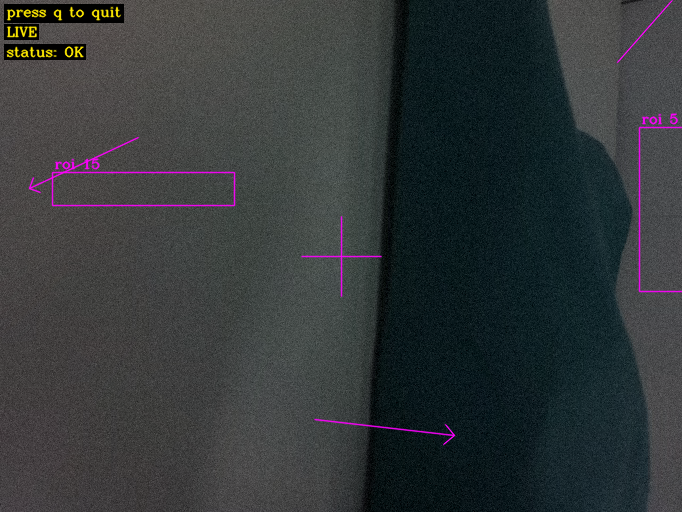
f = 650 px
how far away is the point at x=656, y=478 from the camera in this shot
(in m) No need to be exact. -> 0.70
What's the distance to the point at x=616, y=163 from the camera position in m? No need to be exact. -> 0.90
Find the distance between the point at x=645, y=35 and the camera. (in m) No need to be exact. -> 0.97
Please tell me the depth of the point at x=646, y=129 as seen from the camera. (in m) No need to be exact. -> 0.90
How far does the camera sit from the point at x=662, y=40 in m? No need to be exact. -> 0.95
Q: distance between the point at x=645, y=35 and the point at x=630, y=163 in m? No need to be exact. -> 0.22
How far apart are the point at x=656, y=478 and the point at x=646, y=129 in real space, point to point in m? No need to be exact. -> 0.47
